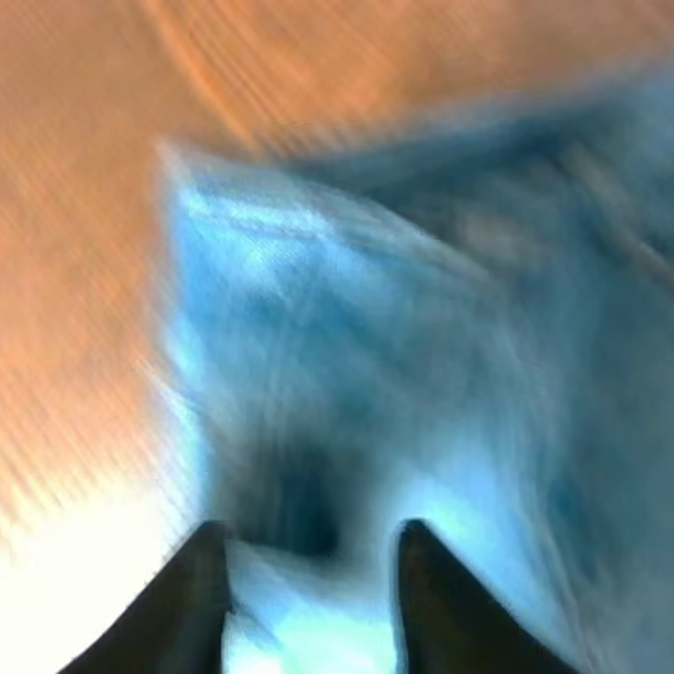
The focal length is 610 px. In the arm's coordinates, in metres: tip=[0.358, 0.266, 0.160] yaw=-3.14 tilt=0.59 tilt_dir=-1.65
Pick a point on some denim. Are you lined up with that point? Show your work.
Denim: at (540, 315)
Spot straight below the gripper: (290, 467)
Offset right in the picture ≈ 0.110 m
Offset up in the picture ≈ 0.067 m
Picture right, in the arm's axes = (cos(yaw), sin(yaw)) = (cos(-3.14), sin(-3.14)) = (-1.000, -0.002)
Picture up, in the arm's axes = (-sin(yaw), cos(yaw)) = (0.002, -1.000)
Move = offset right * picture right + offset up * picture up = 0.110 * (-1.000, -0.002) + 0.067 * (0.002, -1.000) = (-0.110, -0.067) m
New position = tip + move = (0.358, 0.266) + (-0.110, -0.067) = (0.248, 0.199) m
Length of the move = sqrt((-0.110)^2 + (-0.067)^2) = 0.129 m
Lined up (within 0.02 m)? 0.129 >= 0.02, so no
